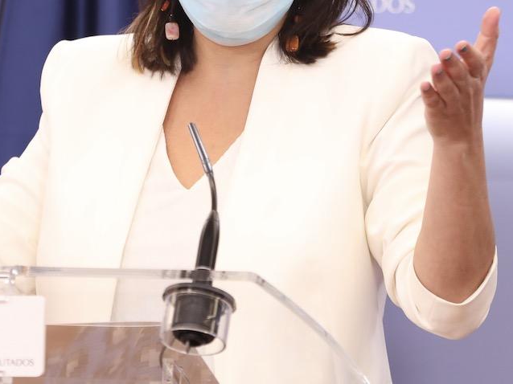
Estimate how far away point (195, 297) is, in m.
3.608
